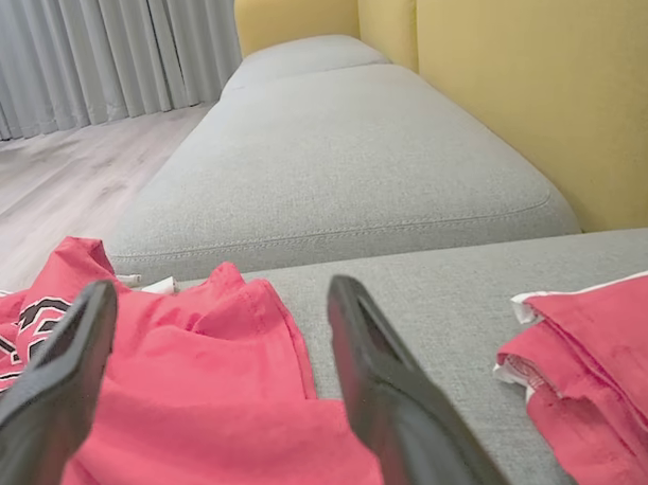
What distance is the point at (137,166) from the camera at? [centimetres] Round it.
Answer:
roughly 227 centimetres
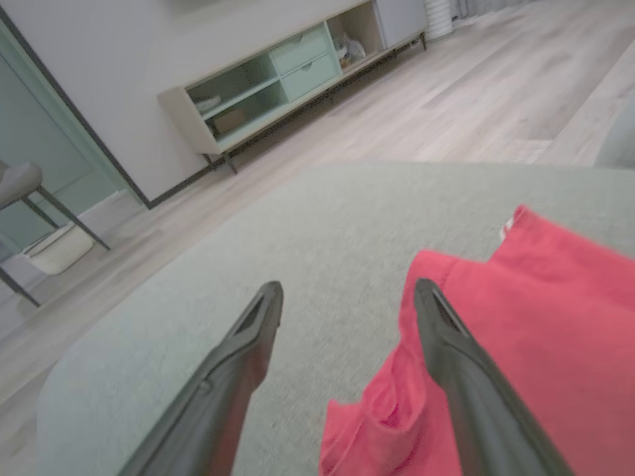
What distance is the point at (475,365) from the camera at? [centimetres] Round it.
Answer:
roughly 7 centimetres
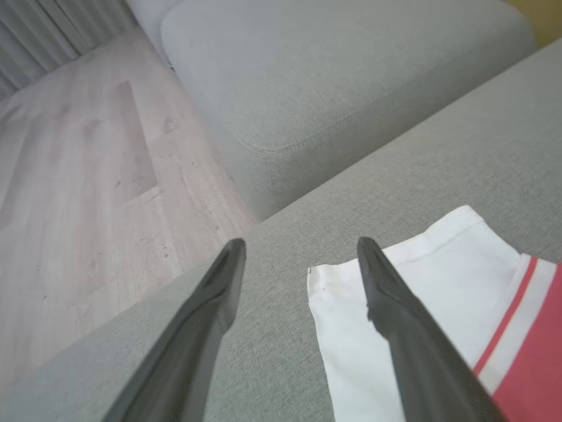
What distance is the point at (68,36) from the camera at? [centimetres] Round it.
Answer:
roughly 257 centimetres
